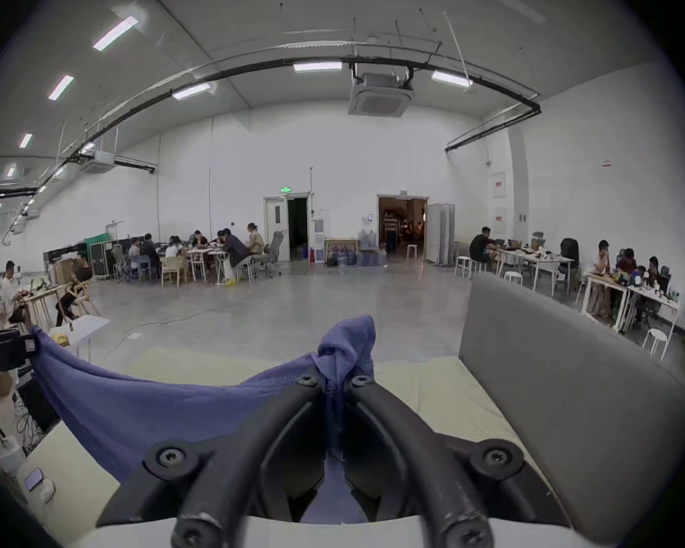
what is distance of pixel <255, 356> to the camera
77.8 inches

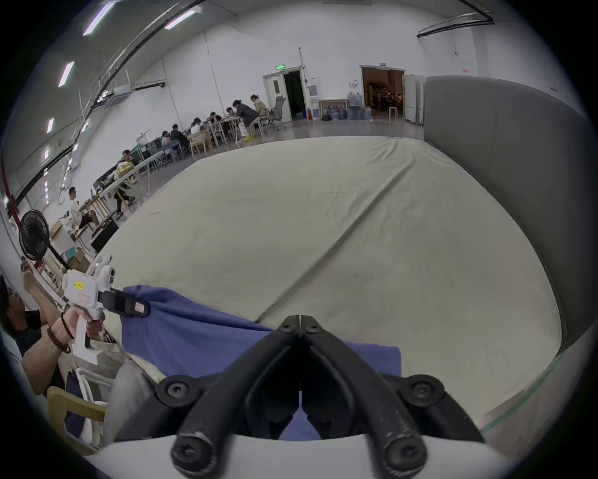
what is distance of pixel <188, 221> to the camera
22.3 inches

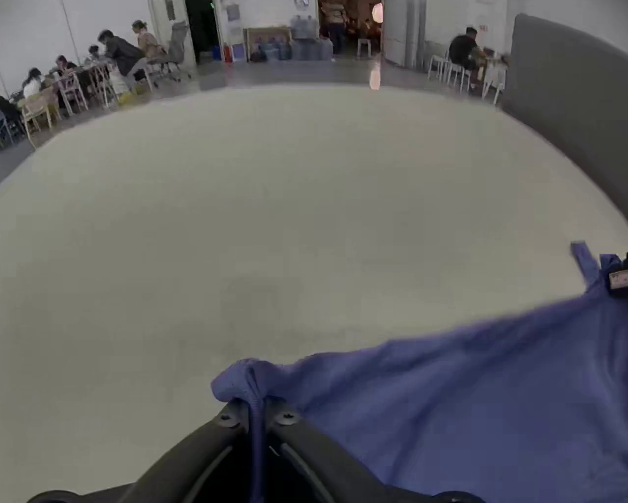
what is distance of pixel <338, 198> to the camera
15.2 inches

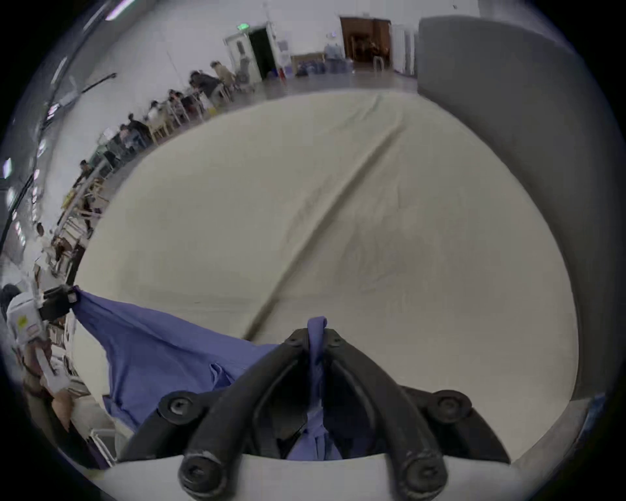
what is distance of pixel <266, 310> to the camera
9.7 inches

